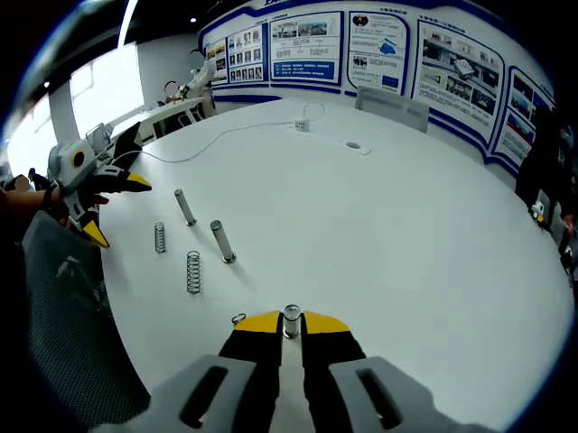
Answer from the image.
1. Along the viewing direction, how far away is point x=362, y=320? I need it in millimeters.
About 163mm from the camera.
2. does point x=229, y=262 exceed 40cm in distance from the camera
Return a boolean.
False
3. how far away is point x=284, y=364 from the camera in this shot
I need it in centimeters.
Its depth is about 13.4cm.
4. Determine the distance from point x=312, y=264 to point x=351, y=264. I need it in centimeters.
It comes to 4.6cm.
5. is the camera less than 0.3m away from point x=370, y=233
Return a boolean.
True
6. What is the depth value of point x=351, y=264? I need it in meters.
The camera is 0.210m from point x=351, y=264.
